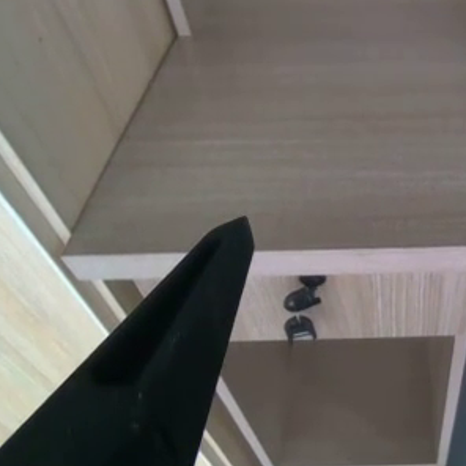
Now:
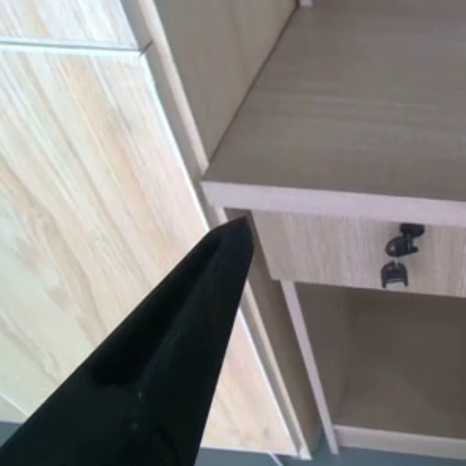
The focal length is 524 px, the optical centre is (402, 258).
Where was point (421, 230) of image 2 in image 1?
[322, 280]
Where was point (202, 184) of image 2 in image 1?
[64, 259]
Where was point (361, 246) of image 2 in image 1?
[261, 301]
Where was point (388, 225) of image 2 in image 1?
[285, 280]
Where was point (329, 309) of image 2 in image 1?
[254, 353]
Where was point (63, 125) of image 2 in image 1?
out of view
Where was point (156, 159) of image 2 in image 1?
[2, 238]
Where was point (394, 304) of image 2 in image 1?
hidden
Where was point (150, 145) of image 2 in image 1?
out of view
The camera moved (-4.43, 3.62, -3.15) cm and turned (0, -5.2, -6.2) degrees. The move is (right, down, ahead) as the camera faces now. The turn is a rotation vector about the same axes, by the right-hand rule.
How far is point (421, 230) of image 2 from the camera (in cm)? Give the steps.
Match in image 1: (322, 280)
Lens distortion: small
Corrected for the turn = (322, 280) rotated by (0, 5.2, 6.2) degrees = (368, 274)
Shift in x = 368 - 421 = -53 px
Pixels from centre = 368 - 402 = -34 px
Depth = (focal length · move right - pixels from centre · move ahead) / shift = (524 · (-4.43) - (-34) · (-3.15)) / (-53) = (-2321.32 - 107.1) / (-53) = -2428.42 / (-53) = 45.8 cm
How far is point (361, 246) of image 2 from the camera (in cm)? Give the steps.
Match in image 1: (261, 301)
Lens distortion: small
Corrected for the turn = (261, 301) rotated by (0, 5.2, 6.2) degrees = (307, 288)
Shift in x = 307 - 361 = -54 px
Pixels from centre = 307 - 402 = -95 px
Depth = (focal length · move right - pixels from centre · move ahead) / shift = (524 · (-4.43) - (-95) · (-3.15)) / (-54) = (-2321.32 - 299.25) / (-54) = -2620.57 / (-54) = 48.5 cm
